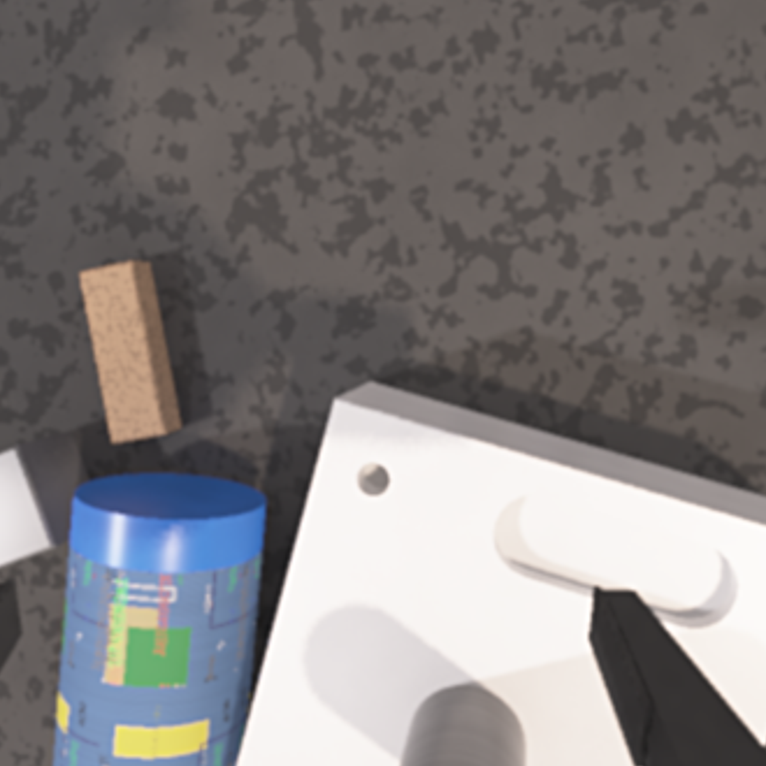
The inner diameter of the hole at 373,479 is 10 mm.
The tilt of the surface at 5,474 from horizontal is 0 deg.
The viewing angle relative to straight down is 11 deg.
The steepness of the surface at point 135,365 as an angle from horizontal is 1 deg.
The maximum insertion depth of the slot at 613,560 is 8 mm.
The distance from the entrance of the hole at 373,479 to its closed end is 12 mm.
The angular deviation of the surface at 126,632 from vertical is 87 deg.
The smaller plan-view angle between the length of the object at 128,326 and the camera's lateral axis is 79 deg.
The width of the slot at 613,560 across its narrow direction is 23 mm.
